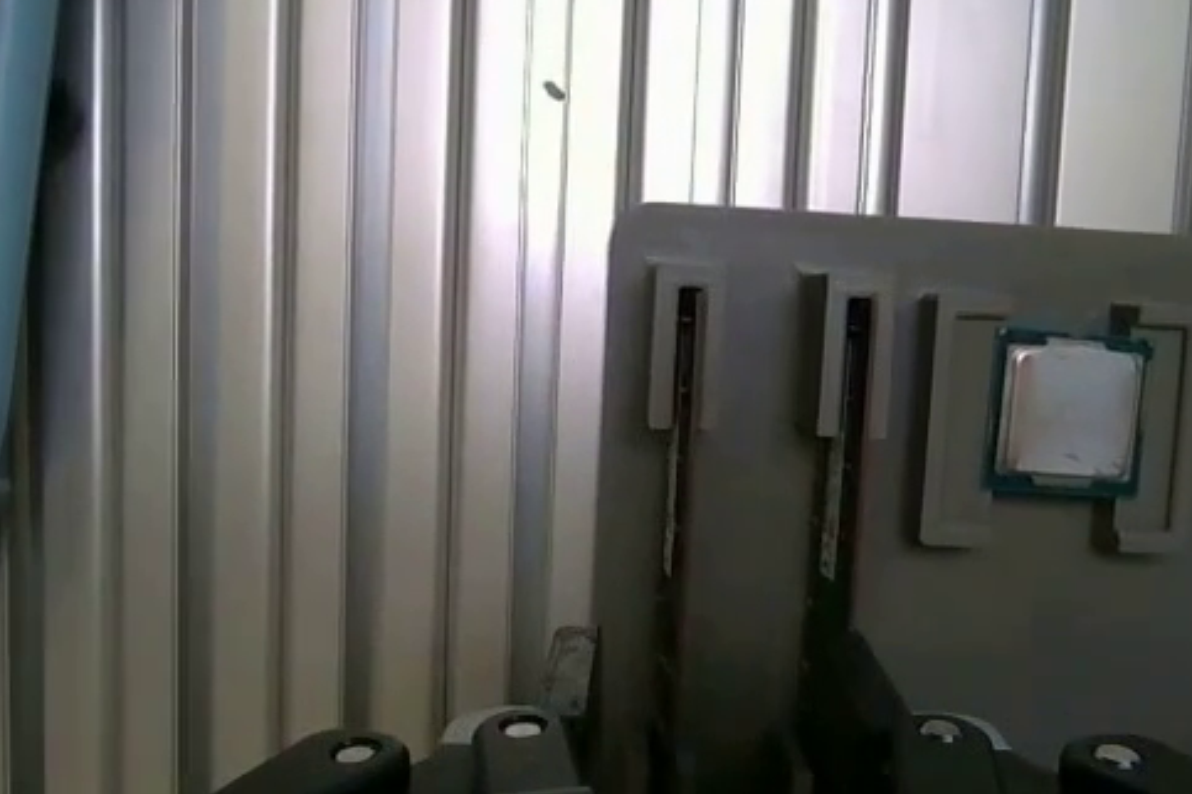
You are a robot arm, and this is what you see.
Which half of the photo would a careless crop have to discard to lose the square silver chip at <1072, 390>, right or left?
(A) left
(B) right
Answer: B
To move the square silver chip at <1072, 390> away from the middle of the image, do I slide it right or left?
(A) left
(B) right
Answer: B
